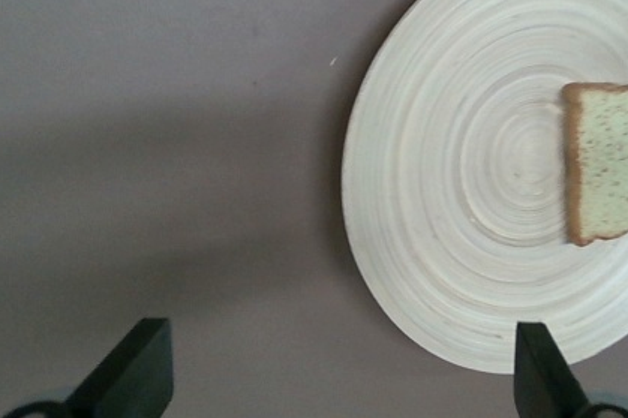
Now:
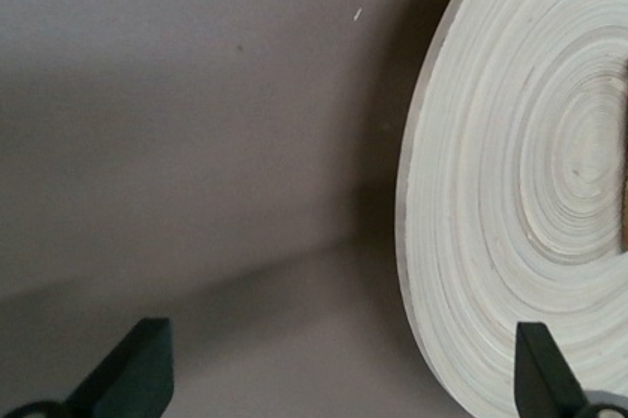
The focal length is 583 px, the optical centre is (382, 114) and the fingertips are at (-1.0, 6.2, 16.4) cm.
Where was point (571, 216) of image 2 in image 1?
[514, 208]
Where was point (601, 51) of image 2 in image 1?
[533, 84]
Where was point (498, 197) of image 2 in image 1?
[439, 187]
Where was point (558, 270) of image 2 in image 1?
[502, 249]
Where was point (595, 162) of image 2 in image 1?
[536, 168]
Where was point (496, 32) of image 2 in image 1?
[423, 71]
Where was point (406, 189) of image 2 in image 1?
[345, 173]
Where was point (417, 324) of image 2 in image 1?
[366, 273]
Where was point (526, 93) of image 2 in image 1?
[461, 114]
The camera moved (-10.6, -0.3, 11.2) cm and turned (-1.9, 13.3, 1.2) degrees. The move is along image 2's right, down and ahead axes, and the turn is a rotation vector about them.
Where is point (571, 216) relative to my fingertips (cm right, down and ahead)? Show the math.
Match in image 1: (514, 208)
Lens distortion: small
Without the rotation = (514, 208) rotated by (1.9, -13.3, -1.2) degrees = (378, 185)
Parallax in x = 378 - 571 = -193 px
Pixels from centre = 378 - 382 = -4 px
Depth = (focal length × move right - pixels from centre × move ahead) / parallax = (583 × (-10.6) - (-4) × 11.2) / (-193) = (-6179.8 - (-44.8)) / (-193) = -6135 / (-193) = 31.8 cm
Right of the camera = (x - centre x) × depth / focal length = (571 - 382) × 31.8 / 583 = 10.3 cm
Down from the camera = (y - centre y) × depth / focal length = (216 - 114) × 31.8 / 583 = 5.6 cm
Offset = (right, down, depth) - fingertips = (10.3, 5.6, 31.8) - (-1.0, 6.2, 16.4) = (11.3, -0.6, 15.4) cm
Between the fingers? no
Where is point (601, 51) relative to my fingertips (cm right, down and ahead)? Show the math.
Match in image 1: (533, 84)
Lens distortion: small
Without the rotation = (533, 84) rotated by (1.9, -13.3, -1.2) degrees = (394, 64)
Parallax in x = 394 - 601 = -207 px
Pixels from centre = 394 - 382 = 12 px
Depth = (focal length × move right - pixels from centre × move ahead) / parallax = (583 × (-10.6) - 12 × 11.2) / (-207) = (-6179.8 - 134.4) / (-207) = -6314.2 / (-207) = 30.5 cm
Right of the camera = (x - centre x) × depth / focal length = (601 - 382) × 30.5 / 583 = 11.5 cm
Down from the camera = (y - centre y) × depth / focal length = (51 - 114) × 30.5 / 583 = -3.3 cm
Offset = (right, down, depth) - fingertips = (11.5, -3.3, 30.5) - (-1.0, 6.2, 16.4) = (12.5, -9.5, 14.1) cm
Between the fingers? no
